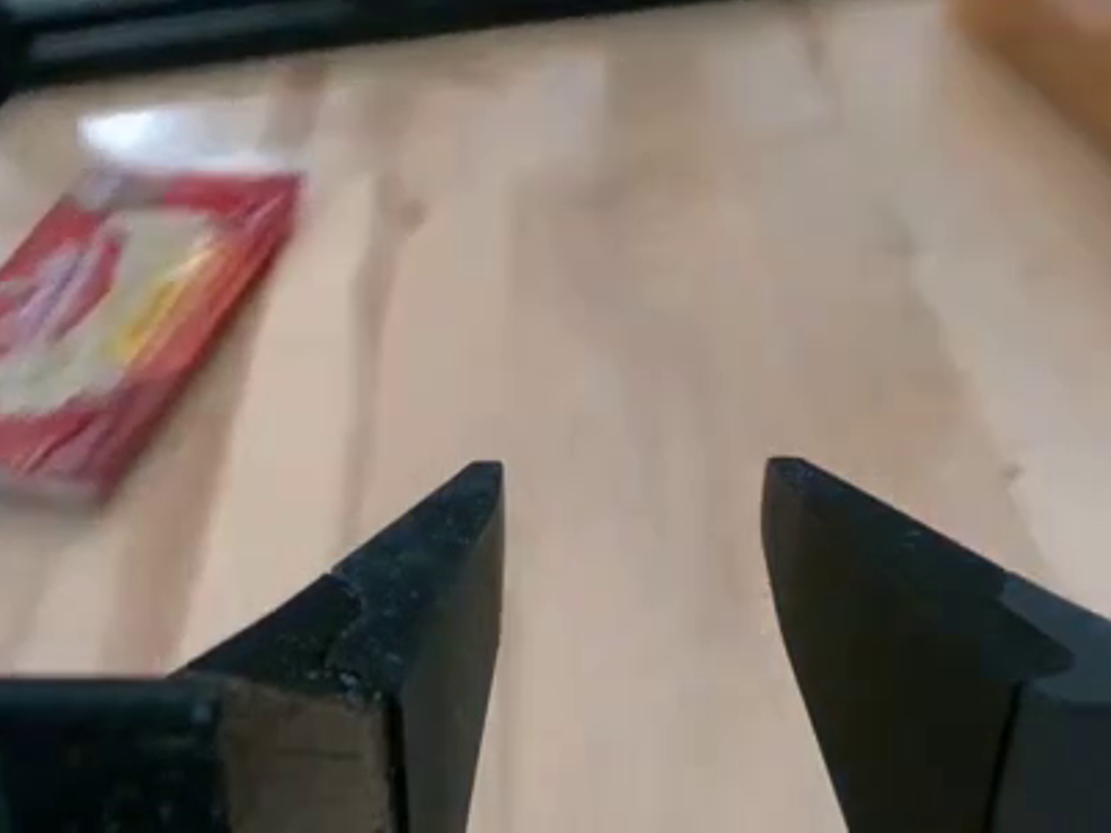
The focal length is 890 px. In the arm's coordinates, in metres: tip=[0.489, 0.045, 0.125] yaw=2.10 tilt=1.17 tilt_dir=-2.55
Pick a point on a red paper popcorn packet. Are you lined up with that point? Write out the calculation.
Red paper popcorn packet: at (28, 401)
Where the gripper would land if lowered straight down: (679, 830)
Error right in the image ~ -0.198 m
Error up in the image ~ 0.130 m
Image right, in the arm's axes = (cos(yaw), sin(yaw)) = (cos(2.10), sin(2.10)) = (-0.505, 0.863)
Image up, in the arm's axes = (-sin(yaw), cos(yaw)) = (-0.863, -0.505)
Move = error right * image right + error up * image up = -0.198 * (-0.505, 0.863) + 0.130 * (-0.863, -0.505) = (-0.012, -0.237) m
Goal = tip + move = (0.489, 0.045) + (-0.012, -0.237) = (0.477, -0.192) m
Length of the move = sqrt((-0.012)**2 + (-0.237)**2) = 0.237 m
Lined up (within 0.02 m)? 0.237 >= 0.02, so no
